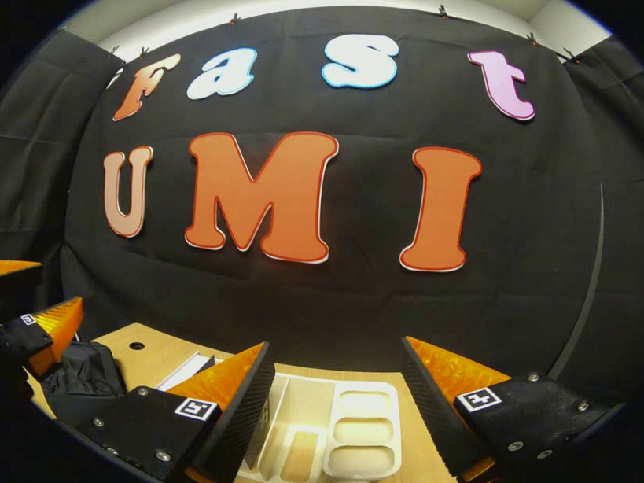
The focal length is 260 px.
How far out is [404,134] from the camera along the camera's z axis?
490 mm

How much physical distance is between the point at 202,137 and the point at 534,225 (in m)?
0.90

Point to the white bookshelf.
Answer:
(364, 435)

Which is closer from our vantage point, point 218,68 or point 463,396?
point 463,396

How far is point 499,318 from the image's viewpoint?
0.55m

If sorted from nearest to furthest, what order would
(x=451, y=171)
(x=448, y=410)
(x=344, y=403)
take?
(x=448, y=410) → (x=344, y=403) → (x=451, y=171)

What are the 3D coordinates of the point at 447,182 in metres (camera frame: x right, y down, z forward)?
(0.275, -0.145, 0.493)

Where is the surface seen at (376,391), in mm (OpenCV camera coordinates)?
(90, 287, 352)

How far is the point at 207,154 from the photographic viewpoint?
54.8 cm

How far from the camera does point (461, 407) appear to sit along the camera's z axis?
0.209 ft

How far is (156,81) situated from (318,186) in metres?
0.79

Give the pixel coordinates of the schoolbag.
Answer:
(85,372)

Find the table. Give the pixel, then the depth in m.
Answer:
[152, 356], 0.553 m

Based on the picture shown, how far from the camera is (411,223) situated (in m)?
0.52

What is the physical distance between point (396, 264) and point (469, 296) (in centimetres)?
22.5

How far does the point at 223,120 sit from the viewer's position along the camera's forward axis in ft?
1.79

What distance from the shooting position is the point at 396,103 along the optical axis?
485mm

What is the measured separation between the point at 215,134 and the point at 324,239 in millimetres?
402

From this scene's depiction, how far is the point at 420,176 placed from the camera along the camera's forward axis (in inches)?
19.64

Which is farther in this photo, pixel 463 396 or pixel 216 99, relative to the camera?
pixel 216 99
